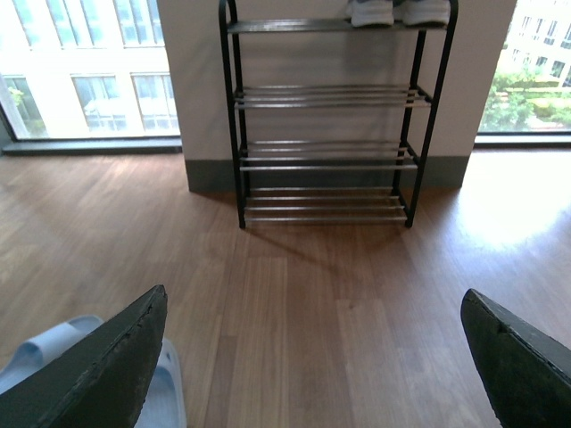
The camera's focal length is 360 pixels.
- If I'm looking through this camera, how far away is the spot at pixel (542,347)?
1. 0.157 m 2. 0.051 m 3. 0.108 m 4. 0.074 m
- 4. 0.074 m
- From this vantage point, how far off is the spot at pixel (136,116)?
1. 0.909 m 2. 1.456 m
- 2. 1.456 m
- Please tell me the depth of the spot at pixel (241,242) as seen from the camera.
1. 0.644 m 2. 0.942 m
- 2. 0.942 m
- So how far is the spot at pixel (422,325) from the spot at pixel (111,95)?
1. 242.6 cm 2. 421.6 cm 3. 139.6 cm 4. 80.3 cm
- 3. 139.6 cm
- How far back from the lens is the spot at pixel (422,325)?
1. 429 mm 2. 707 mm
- 2. 707 mm
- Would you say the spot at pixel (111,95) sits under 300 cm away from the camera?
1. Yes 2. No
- 1. Yes
